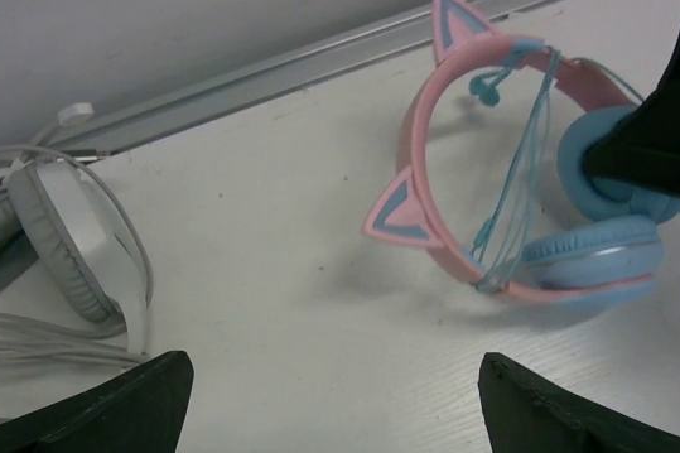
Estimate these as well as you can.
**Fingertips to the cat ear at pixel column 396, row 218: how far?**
Estimated at 161 mm.

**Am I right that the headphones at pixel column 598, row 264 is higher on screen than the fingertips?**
Yes.

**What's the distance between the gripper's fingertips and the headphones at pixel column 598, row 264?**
About 223 mm straight-line.

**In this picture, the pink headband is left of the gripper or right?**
Should be right.

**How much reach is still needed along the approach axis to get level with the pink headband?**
Close to 238 mm.

